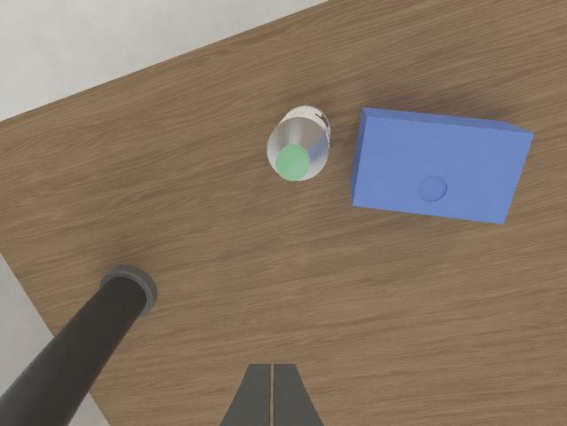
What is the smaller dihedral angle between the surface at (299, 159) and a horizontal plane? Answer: 0 degrees
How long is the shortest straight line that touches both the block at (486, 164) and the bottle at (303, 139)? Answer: 3.5 cm
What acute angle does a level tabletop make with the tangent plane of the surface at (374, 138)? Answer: 0 degrees
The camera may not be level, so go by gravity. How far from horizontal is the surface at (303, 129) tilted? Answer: 62 degrees
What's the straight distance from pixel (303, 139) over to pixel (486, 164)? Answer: 20.3 cm
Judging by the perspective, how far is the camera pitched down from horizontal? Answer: 66 degrees
